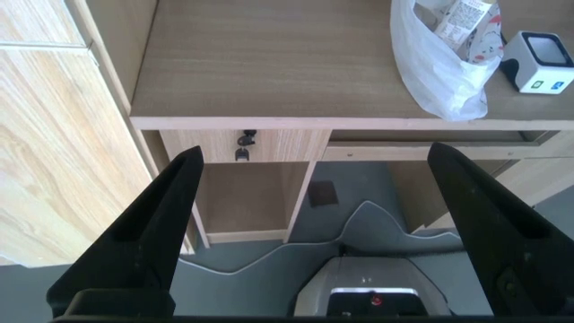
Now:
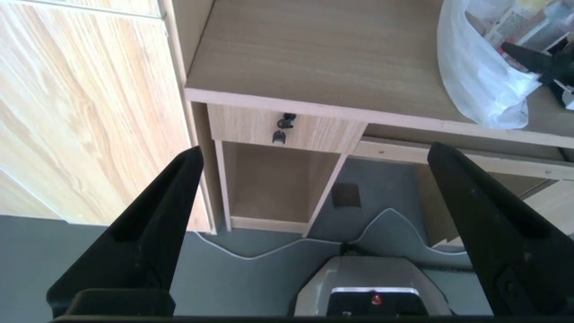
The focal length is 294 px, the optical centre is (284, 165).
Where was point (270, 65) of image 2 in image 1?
[222, 81]
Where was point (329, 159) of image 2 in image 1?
[299, 166]
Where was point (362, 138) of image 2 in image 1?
[329, 144]
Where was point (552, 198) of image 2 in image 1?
[516, 176]
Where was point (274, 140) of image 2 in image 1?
[237, 158]
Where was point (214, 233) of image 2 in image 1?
[192, 253]
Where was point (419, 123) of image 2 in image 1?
[383, 124]
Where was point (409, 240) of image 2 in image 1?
[389, 231]
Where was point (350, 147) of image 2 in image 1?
[317, 154]
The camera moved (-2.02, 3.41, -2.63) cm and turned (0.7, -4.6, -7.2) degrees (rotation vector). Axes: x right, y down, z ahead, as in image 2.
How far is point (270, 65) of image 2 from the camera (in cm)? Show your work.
Match in image 1: (222, 81)
Lens distortion: small
Corrected for the turn = (222, 81) rotated by (-0.7, 4.6, 7.2) degrees = (257, 80)
Shift in y = 80 - 65 = 15 px
Pixels from centre = 80 - 165 = -85 px
Depth = (focal length × move down - pixels from centre × move ahead) / shift = (294 × 3.41 - (-85) × (-2.63)) / 15 = (1002.54 - 223.55) / 15 = 778.99 / 15 = 51.9 cm
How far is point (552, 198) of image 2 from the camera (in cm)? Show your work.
Match in image 1: (516, 176)
Lens distortion: small
Corrected for the turn = (516, 176) rotated by (-0.7, 4.6, 7.2) degrees = (553, 213)
Shift in y = 213 - 198 = 15 px
Pixels from centre = 213 - 165 = 48 px
Depth = (focal length × move down - pixels from centre × move ahead) / shift = (294 × 3.41 - 48 × (-2.63)) / 15 = (1002.54 - (-126.24)) / 15 = 1128.78 / 15 = 75.3 cm
